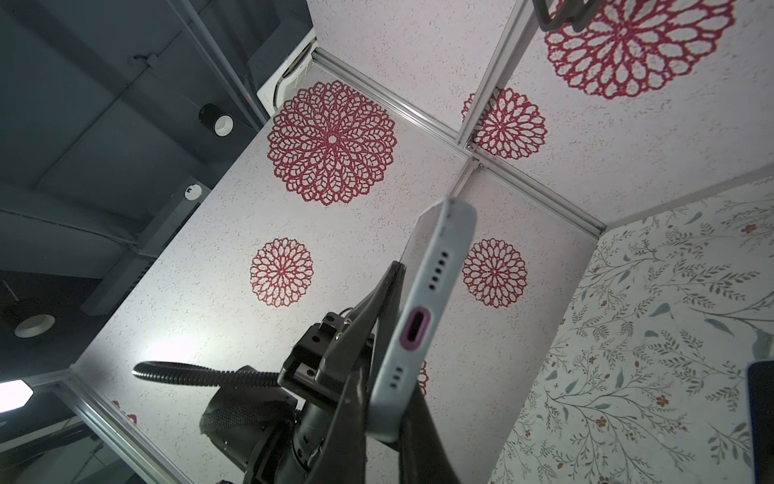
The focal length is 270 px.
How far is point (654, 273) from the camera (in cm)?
46.1
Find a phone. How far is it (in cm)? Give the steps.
Position in the image: (442, 236)
Endpoints: (367, 434), (455, 198)
Apparent size = √((455 - 367)² + (434 - 198)²) = 252 px
Actual size ≈ 6.6 cm
Distance = focal length × actual size / apparent size = 270 × 6.6 / 252 = 7.1 cm
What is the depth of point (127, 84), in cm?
213.6
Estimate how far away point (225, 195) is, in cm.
76.4
